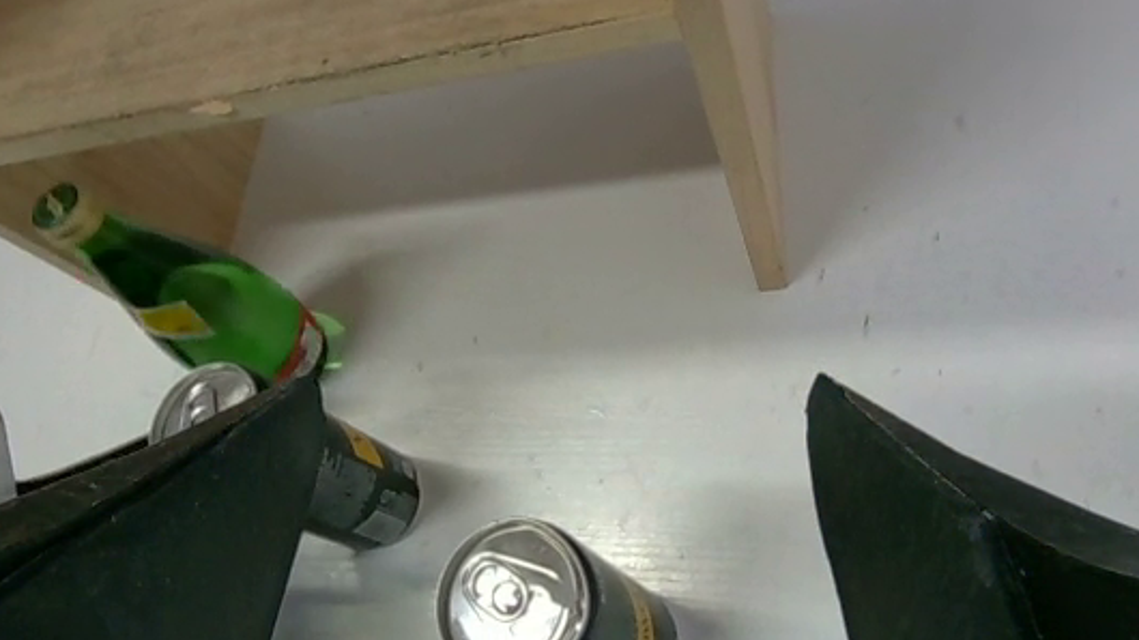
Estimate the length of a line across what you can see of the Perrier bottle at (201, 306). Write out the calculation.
Physical size ≈ 15.7 cm
Endpoints: (46, 237), (322, 361)
Size in the image = √((322 − 46)² + (361 − 237)²) = 303 px
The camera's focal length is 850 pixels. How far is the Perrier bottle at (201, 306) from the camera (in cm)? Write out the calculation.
Distance = focal length × physical size / size in the image = 850 × 15.7 / 303 = 44.0 cm
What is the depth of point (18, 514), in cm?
8.7
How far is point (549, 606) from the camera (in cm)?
27.4
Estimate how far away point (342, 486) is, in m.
0.408
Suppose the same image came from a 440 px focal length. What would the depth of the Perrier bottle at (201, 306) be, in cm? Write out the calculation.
Distance = focal length × physical size / size in the image = 440 × 15.7 / 303 = 22.8 cm
